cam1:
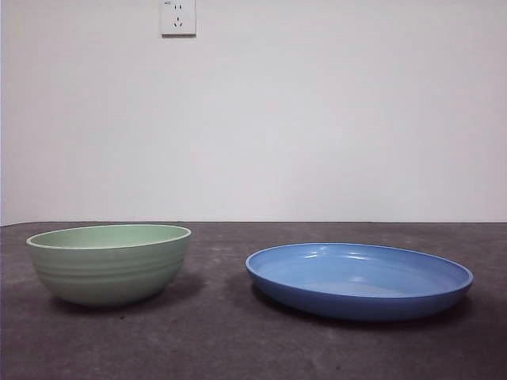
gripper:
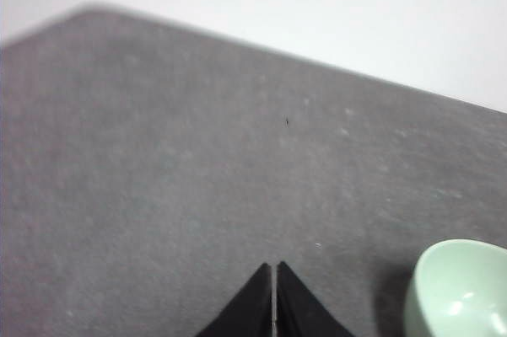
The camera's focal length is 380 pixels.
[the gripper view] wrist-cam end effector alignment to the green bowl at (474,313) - 14.5 cm to the right, 11.8 cm down.
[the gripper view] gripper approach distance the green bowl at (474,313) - 12.5 cm.
